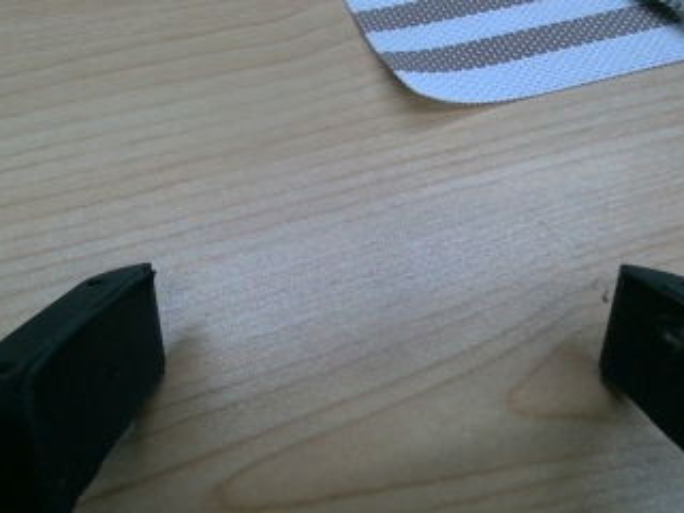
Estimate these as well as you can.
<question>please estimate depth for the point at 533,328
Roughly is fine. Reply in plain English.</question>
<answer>The range from the camera to the point at 533,328 is 4 inches.</answer>
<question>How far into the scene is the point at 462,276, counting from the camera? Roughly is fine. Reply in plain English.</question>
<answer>The depth of the point at 462,276 is 4 inches.</answer>
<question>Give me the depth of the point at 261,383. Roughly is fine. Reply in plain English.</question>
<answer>Measured from the camera, the point at 261,383 is 4 inches away.</answer>
